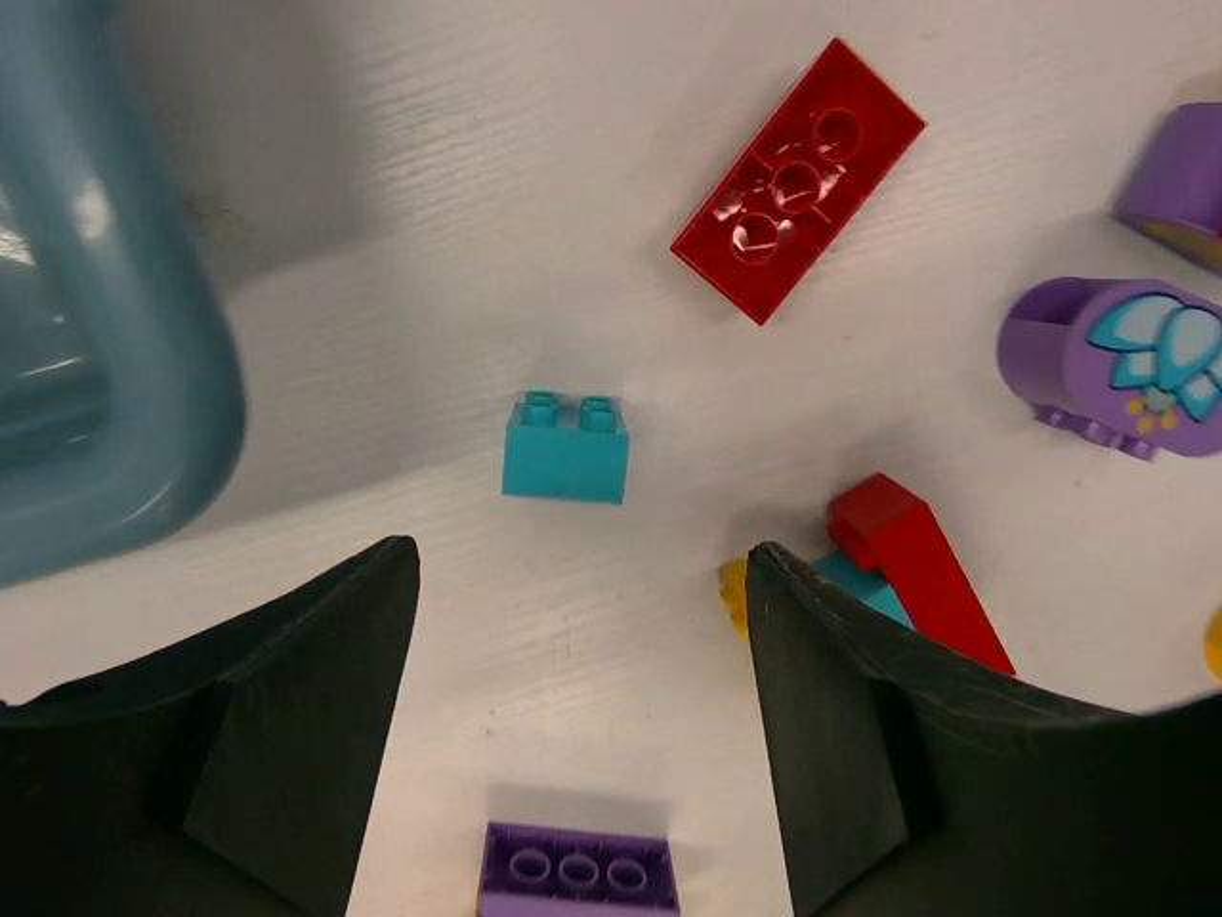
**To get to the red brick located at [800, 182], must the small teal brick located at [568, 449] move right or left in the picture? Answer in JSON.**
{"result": "right"}

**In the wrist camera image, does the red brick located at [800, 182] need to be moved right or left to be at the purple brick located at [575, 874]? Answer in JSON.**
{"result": "left"}

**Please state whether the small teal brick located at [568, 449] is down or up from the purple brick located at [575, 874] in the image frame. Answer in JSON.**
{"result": "up"}

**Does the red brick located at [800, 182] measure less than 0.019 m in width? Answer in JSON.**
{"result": false}

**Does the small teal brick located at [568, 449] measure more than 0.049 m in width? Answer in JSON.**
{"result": false}

